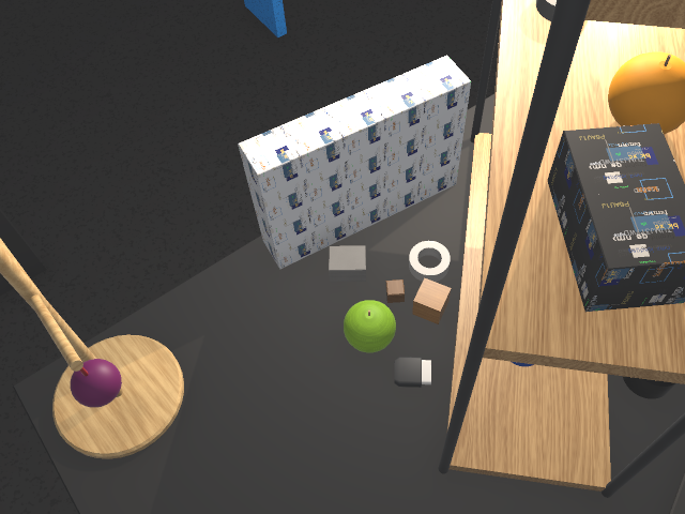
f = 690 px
<question>What distance separates the plug at (412,372) from the camera?
(A) 42 centimetres (B) 84 centimetres (C) 21 centimetres</question>
<answer>(B)</answer>
<question>The spot at (61,5) vs the box at (356,160), which is nearer the lens?
(A) the spot at (61,5) (B) the box at (356,160)</question>
<answer>(B)</answer>
<question>how far apart the cube at (395,291) and the plug at (412,372)
(A) 36 centimetres (B) 16 centimetres (C) 11 centimetres (D) 24 centimetres</question>
<answer>(C)</answer>
<question>camera to the cube at (395,291) distance pls
(A) 46 centimetres (B) 89 centimetres</question>
<answer>(B)</answer>
<question>Where along the depth axis is the spot at (174,149), counting from the camera?
(A) 149 centimetres (B) 218 centimetres</question>
<answer>(B)</answer>
<question>I'd like to know the distance between the spot at (460,141) and the box at (356,160).
(A) 57 centimetres (B) 9 centimetres (C) 17 centimetres (D) 31 centimetres</question>
<answer>(C)</answer>
<question>Distance to the spot at (192,73) exceeds distance to the spot at (460,141) by how much?
(A) 73 centimetres (B) 144 centimetres (C) 202 centimetres (D) 102 centimetres</question>
<answer>(B)</answer>
<question>Any idea how far the spot at (397,80) is from the spot at (174,149)?
(A) 233 centimetres (B) 147 centimetres</question>
<answer>(B)</answer>
